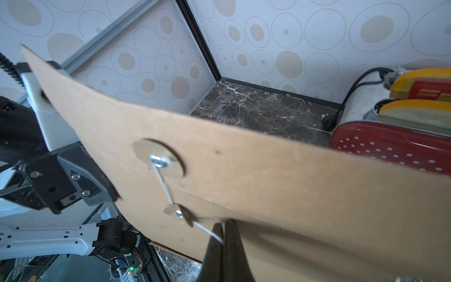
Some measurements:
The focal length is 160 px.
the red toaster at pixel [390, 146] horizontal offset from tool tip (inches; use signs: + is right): 11.1
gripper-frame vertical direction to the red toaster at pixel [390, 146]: down
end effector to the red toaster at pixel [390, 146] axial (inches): 6.9
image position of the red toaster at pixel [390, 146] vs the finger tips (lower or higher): higher
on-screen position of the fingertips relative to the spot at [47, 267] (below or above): above
